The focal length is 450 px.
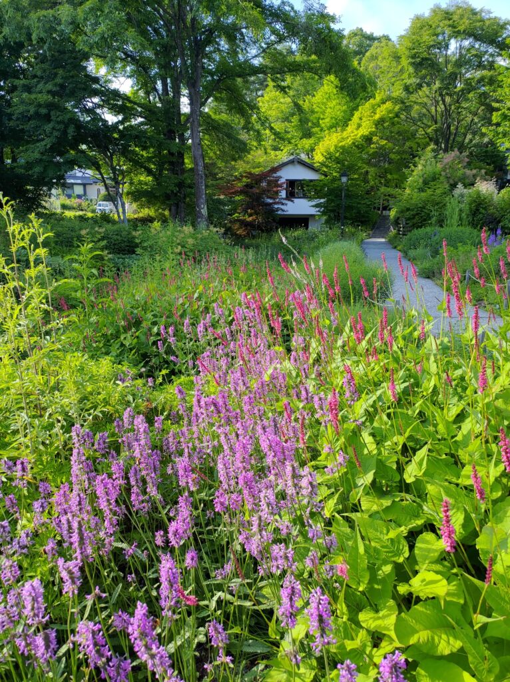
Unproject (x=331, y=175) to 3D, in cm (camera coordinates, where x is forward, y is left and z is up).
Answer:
(3331, -560, 1216)

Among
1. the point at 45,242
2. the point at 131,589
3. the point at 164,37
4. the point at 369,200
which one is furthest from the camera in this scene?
the point at 369,200

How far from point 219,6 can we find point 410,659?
1907 cm

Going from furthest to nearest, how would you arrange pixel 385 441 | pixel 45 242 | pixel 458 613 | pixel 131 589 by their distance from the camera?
1. pixel 45 242
2. pixel 385 441
3. pixel 131 589
4. pixel 458 613

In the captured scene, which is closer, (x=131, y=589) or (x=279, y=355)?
(x=131, y=589)

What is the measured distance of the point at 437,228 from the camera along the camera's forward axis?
19.6m

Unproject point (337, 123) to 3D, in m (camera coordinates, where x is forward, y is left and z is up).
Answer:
(40.31, -7.37, 19.33)

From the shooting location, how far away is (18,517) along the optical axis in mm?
1819

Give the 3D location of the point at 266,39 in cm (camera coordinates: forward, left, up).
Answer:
(1783, -46, 1185)

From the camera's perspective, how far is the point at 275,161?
39812 millimetres

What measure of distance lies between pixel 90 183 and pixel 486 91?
54.9 metres

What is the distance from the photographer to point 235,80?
2020 centimetres

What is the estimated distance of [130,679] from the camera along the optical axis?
1.44 metres

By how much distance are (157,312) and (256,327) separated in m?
2.29

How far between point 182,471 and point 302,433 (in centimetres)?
55

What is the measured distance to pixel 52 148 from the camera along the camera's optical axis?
684 inches

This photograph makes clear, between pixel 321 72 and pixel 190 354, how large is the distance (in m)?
19.1

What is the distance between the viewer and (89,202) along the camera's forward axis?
44500mm

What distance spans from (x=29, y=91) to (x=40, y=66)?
119 cm

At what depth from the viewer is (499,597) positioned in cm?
128

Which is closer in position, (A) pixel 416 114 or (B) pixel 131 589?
(B) pixel 131 589

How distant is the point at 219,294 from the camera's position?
19.5 feet

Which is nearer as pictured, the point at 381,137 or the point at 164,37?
the point at 164,37
